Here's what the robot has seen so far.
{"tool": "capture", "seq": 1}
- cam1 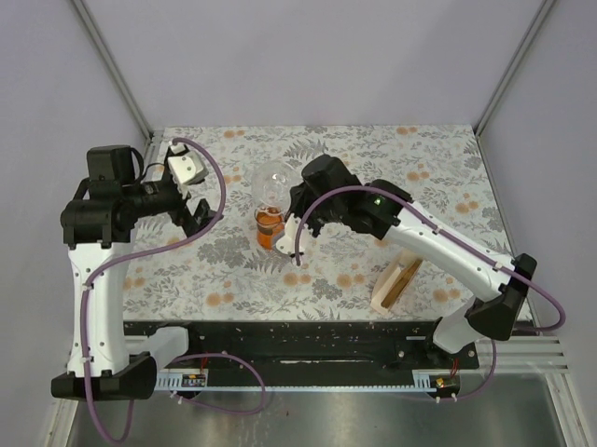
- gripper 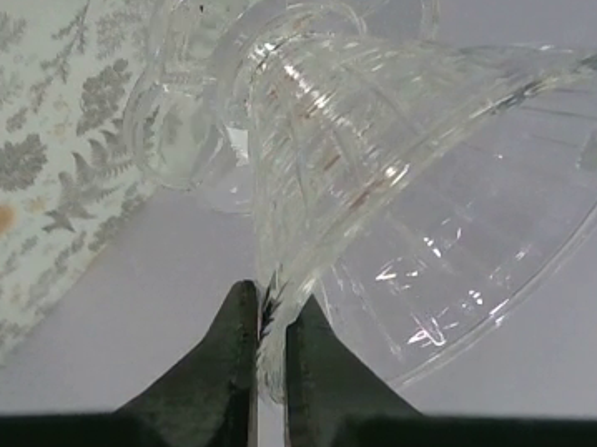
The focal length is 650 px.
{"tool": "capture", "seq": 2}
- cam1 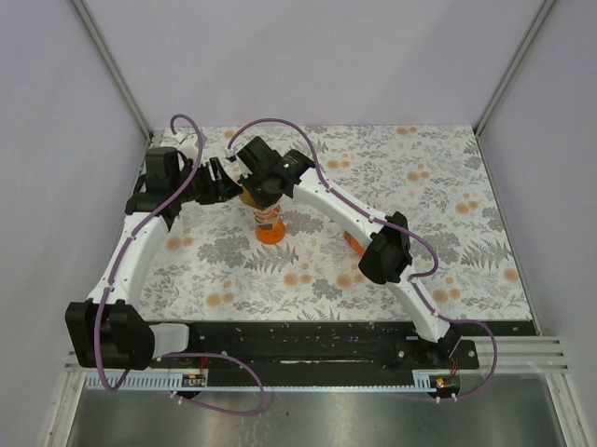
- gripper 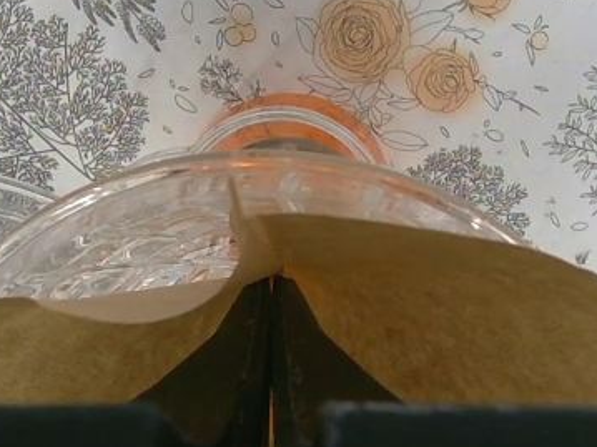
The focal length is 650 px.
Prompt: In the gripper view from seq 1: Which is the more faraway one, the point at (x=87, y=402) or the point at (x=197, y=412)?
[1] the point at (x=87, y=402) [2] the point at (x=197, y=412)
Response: [1] the point at (x=87, y=402)

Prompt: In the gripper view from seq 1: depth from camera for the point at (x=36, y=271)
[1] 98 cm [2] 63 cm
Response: [2] 63 cm

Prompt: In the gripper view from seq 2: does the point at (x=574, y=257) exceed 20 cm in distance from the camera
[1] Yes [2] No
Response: [1] Yes

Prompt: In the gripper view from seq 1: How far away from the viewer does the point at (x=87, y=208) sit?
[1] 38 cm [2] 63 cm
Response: [2] 63 cm

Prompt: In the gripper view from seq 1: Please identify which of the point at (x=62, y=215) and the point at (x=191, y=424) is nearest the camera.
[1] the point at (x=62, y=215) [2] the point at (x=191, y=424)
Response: [2] the point at (x=191, y=424)

